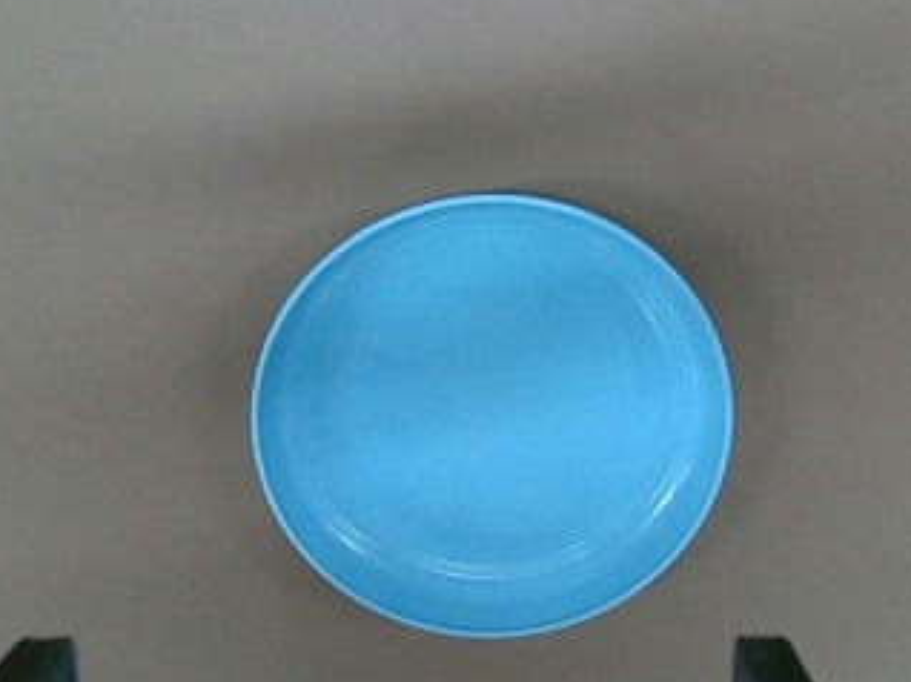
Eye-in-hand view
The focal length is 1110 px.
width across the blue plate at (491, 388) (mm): 197
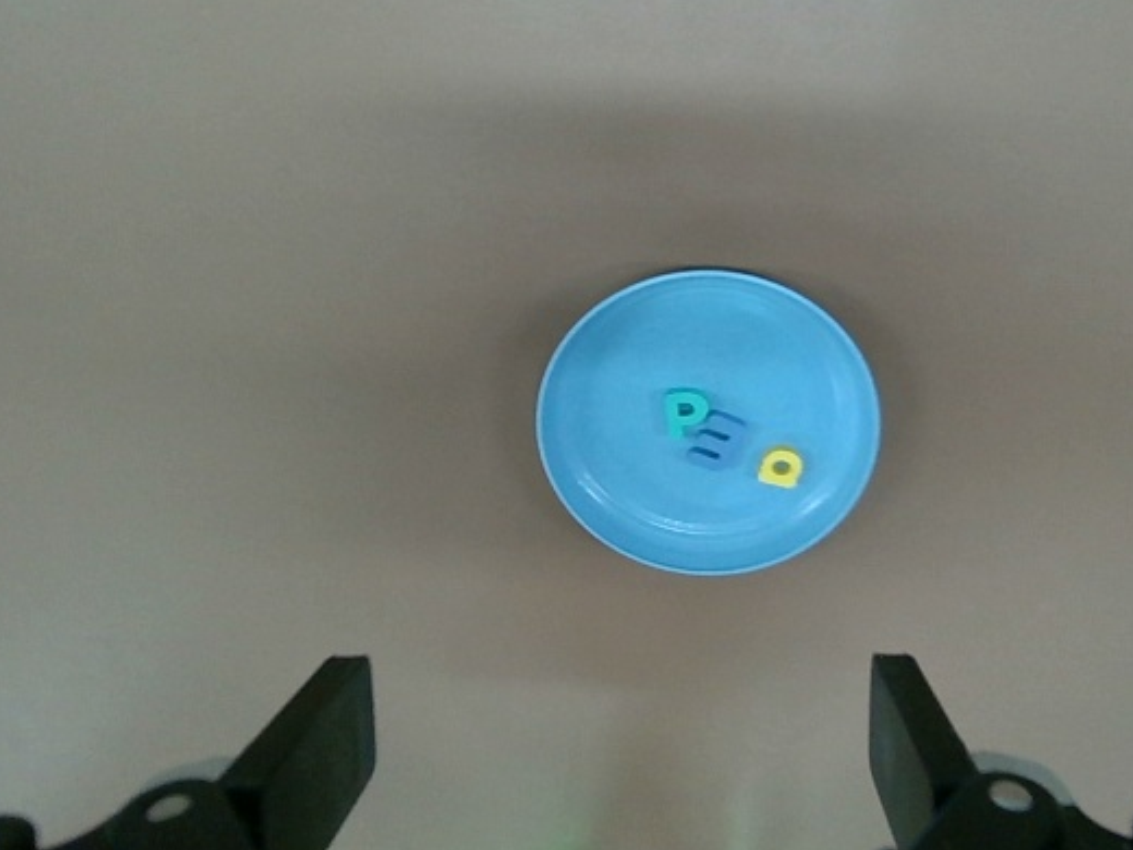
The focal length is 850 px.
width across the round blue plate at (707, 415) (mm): 198
